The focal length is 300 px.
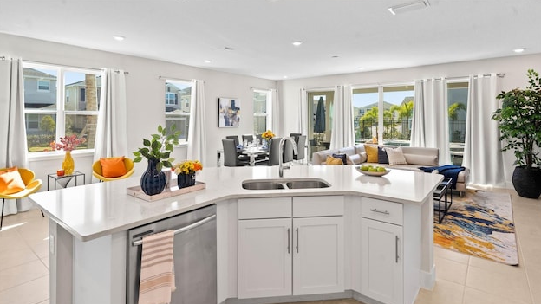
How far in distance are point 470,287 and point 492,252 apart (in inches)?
36.2

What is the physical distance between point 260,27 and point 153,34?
154cm

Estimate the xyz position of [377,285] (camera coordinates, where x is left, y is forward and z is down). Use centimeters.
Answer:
(-74, 207, 92)

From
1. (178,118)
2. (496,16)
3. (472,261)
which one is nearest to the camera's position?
(472,261)

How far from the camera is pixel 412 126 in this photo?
22.5 feet

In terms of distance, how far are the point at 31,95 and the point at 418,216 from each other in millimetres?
5531

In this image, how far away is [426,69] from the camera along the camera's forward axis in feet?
21.8

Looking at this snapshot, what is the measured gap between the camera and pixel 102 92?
5.17 meters

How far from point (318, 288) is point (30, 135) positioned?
16.2 ft

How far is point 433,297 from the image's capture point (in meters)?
2.30

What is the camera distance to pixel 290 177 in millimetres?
2601

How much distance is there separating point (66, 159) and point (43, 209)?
3.30 metres

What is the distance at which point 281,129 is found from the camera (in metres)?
9.20

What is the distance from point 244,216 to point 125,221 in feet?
2.61

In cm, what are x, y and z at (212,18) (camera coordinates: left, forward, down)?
(69, 362, -161)

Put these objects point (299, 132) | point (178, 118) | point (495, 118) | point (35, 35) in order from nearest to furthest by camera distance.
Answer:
1. point (35, 35)
2. point (495, 118)
3. point (178, 118)
4. point (299, 132)

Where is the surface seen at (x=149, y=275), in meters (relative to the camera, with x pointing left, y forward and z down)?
(0.63, 1.56, 0.64)

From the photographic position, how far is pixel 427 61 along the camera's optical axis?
622 cm

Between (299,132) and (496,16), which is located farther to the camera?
(299,132)

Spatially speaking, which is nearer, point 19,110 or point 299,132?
point 19,110

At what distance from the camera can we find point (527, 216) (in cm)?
418

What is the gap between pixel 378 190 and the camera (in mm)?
2125

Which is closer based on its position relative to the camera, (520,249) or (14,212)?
(520,249)
